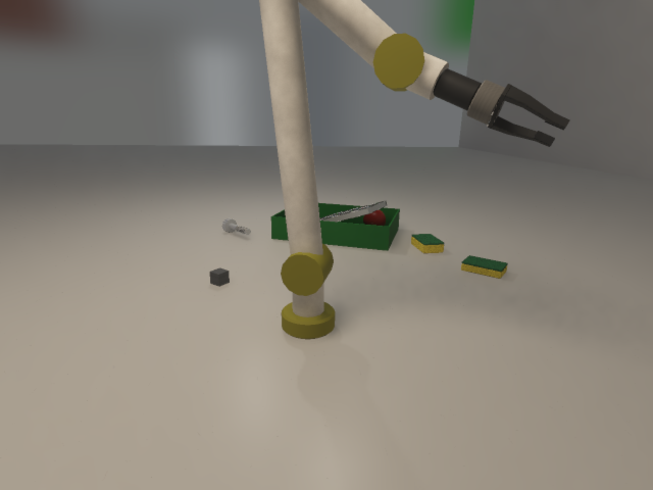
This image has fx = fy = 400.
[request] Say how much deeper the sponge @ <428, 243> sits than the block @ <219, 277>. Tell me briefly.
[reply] Depth-wise, the sponge @ <428, 243> exceeds the block @ <219, 277> by 0.247 metres.
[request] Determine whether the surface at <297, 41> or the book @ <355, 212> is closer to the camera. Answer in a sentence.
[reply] Between the surface at <297, 41> and the book @ <355, 212>, the one closer to the camera is the surface at <297, 41>.
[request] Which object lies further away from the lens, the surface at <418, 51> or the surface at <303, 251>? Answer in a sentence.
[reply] Of the two, the surface at <418, 51> and the surface at <303, 251>, the farther is the surface at <303, 251>.
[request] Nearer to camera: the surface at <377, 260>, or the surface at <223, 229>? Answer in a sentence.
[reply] Between the surface at <377, 260> and the surface at <223, 229>, the one that comes first in depth is the surface at <377, 260>.
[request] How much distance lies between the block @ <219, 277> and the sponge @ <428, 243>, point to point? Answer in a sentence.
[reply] The real-world distance between the block @ <219, 277> and the sponge @ <428, 243> is approximately 0.605 metres.
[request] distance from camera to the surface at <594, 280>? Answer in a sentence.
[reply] The picture puts the surface at <594, 280> at a depth of 1.012 metres.
